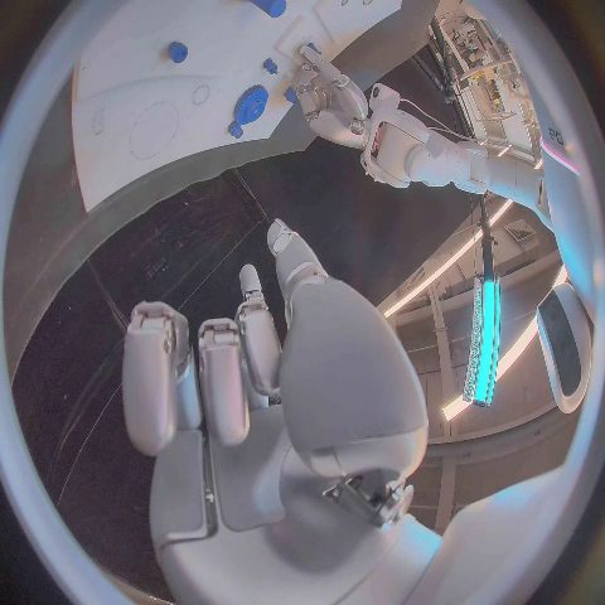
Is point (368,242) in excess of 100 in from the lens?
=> no
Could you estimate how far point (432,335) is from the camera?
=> About 230.0 cm from the camera.
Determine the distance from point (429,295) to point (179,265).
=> That's roughly 340.3 cm.
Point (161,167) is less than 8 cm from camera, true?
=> no
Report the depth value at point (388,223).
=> Maybe 106.6 cm.
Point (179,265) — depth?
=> 64.3 cm.
